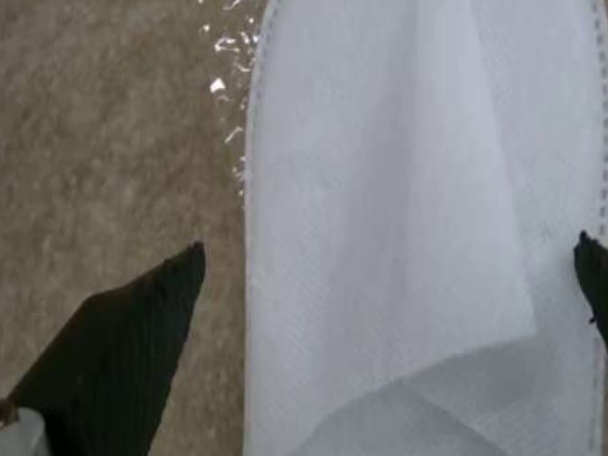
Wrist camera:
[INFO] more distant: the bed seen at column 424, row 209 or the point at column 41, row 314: not in the image
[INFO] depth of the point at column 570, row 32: 13 cm
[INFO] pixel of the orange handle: orange handle not visible
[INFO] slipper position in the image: column 425, row 231
